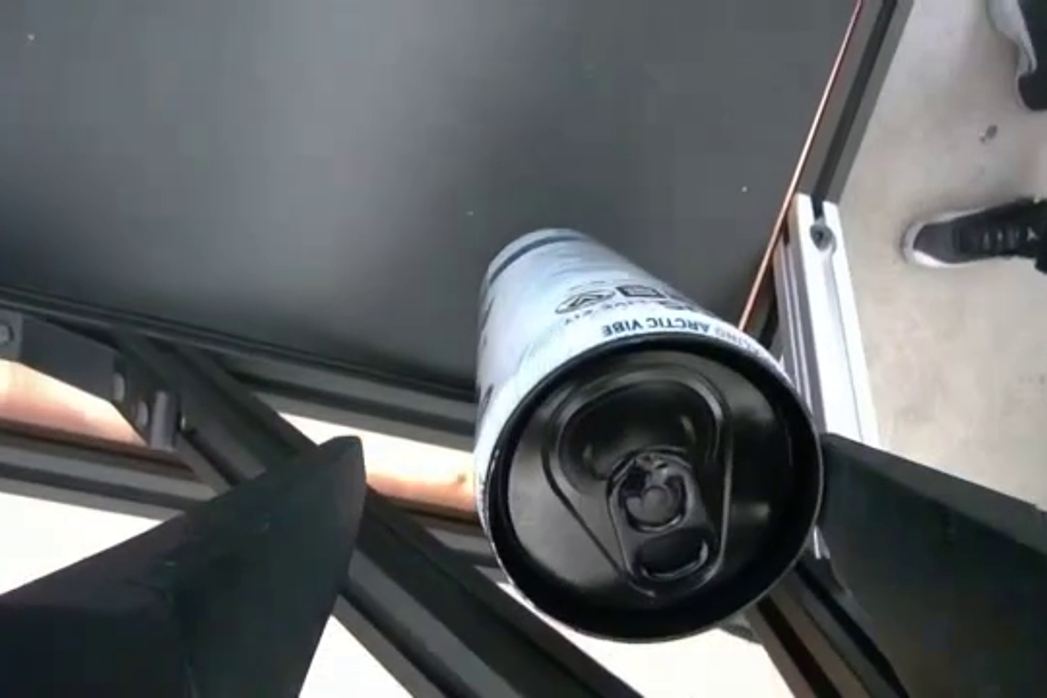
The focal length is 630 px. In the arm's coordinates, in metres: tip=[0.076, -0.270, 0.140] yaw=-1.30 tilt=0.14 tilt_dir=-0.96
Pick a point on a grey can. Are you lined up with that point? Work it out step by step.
Grey can: pixel (646, 475)
Going straight down, the gripper lands at: (582, 466)
Error right in the image: about 0.008 m
Error up in the image: about 0.003 m
Image right, in the arm's axes = (cos(yaw), sin(yaw)) = (cos(-1.30), sin(-1.30)) = (0.267, -0.964)
Image up, in the arm's axes = (-sin(yaw), cos(yaw)) = (0.964, 0.267)
Move = error right * image right + error up * image up = 0.008 * (0.267, -0.964) + 0.003 * (0.964, 0.267) = (0.005, -0.007) m
Goal = tip + move = (0.076, -0.270) + (0.005, -0.007) = (0.081, -0.277) m
Length of the move = sqrt(0.005^2 + (-0.007)^2) = 0.009 m
Lined up (within 0.02 m)? 0.009 < 0.02, so yes
